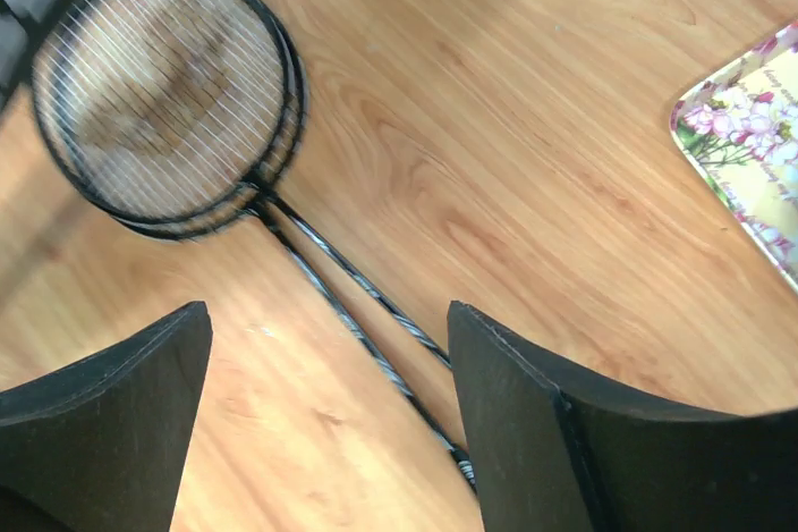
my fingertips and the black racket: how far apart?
30.3 cm

